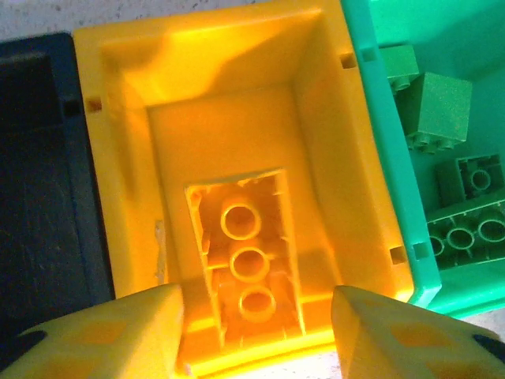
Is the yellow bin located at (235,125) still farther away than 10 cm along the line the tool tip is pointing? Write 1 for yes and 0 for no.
1

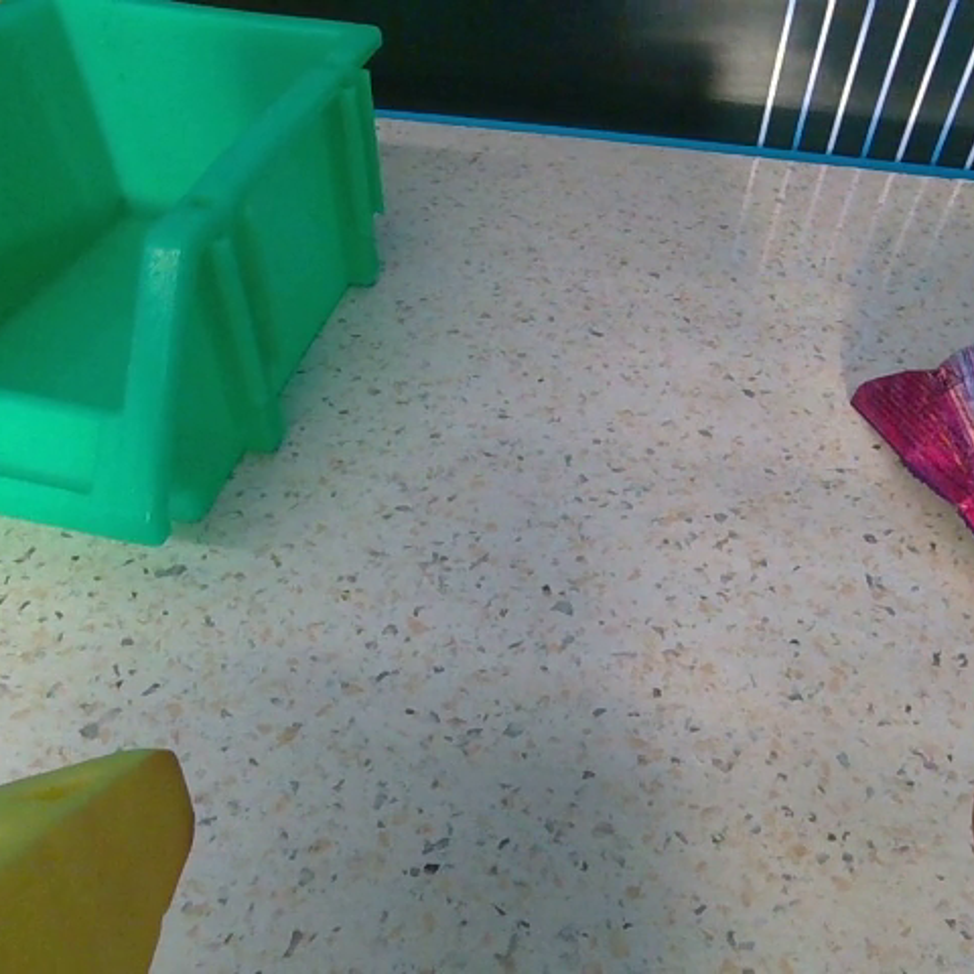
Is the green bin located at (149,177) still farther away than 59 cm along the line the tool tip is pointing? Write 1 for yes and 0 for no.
0

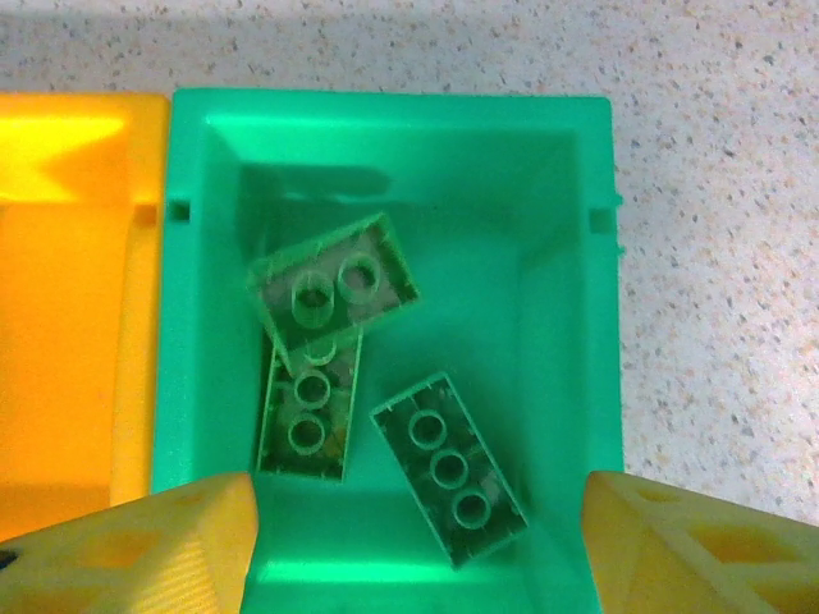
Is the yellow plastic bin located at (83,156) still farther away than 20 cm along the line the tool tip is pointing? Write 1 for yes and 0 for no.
0

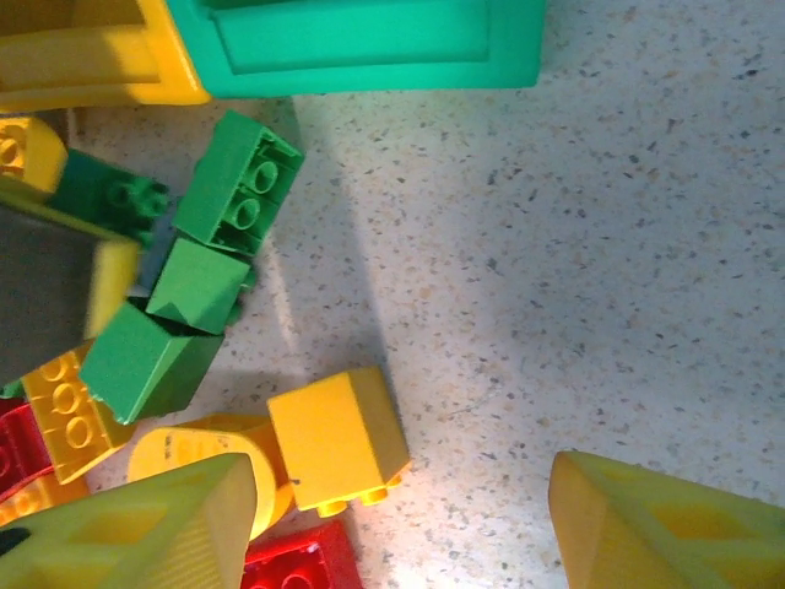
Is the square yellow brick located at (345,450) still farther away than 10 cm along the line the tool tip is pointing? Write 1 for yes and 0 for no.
0

